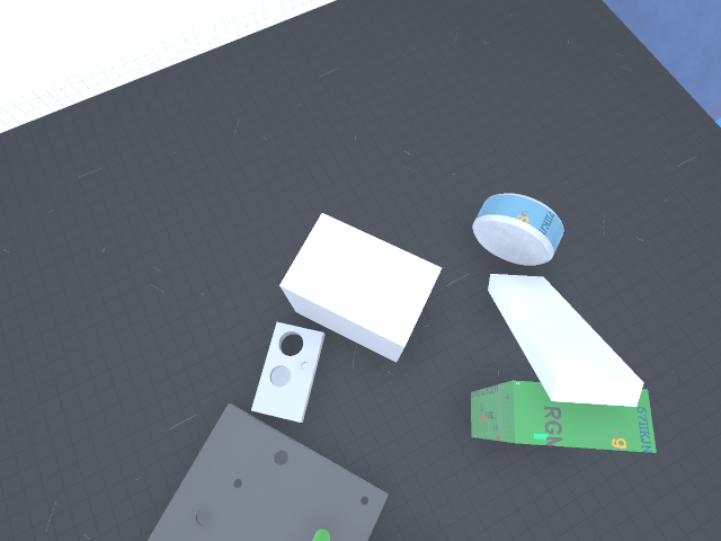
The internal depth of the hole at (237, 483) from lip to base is 0.005 meters.
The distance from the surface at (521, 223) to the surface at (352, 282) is 0.171 meters.
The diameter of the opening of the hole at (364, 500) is 0.008 meters.
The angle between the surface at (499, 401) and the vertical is 0°.
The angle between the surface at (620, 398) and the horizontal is 39°.
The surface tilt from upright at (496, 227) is 1°.
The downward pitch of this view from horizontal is 71°.
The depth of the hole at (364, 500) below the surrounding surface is 0.009 meters.
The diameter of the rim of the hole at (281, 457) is 0.013 meters.
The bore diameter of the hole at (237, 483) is 0.008 meters.
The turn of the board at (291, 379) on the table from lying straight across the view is 77°.
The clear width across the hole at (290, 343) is 0.025 meters.
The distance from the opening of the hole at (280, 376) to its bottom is 0.007 meters.
